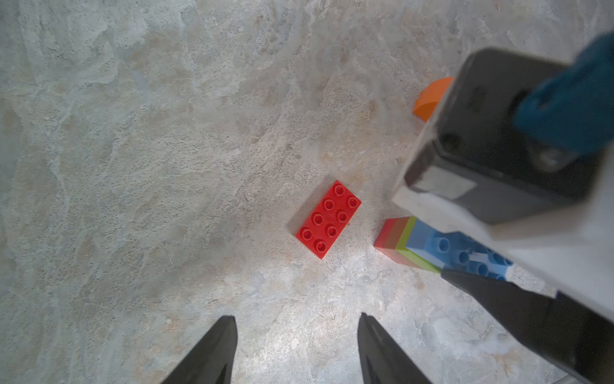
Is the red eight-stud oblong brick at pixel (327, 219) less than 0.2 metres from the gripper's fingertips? yes
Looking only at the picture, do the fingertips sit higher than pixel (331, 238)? no
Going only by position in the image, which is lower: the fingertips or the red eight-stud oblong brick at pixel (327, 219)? the fingertips
